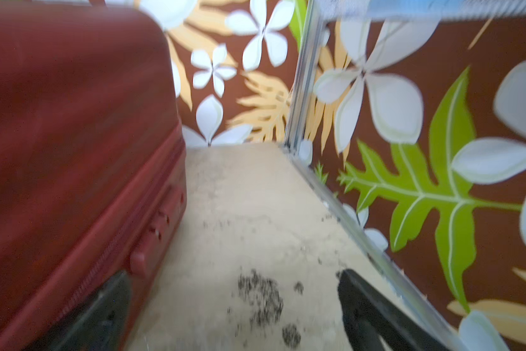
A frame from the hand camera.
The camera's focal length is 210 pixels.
Q1. left shift needed to align gripper with the suitcase at (58, 180)?
(1) No
(2) Yes
A1. 2

Q2. Going 6 cm along the direction the fingers point: short of the suitcase at (58, 180) still?
(1) Yes
(2) No
A2. 2

Q3. In the eye-in-hand camera, how far vertically is the suitcase at (58, 180) from the gripper's approach line?
(1) up: 3.2 cm
(2) down: 3.2 cm
A3. 1

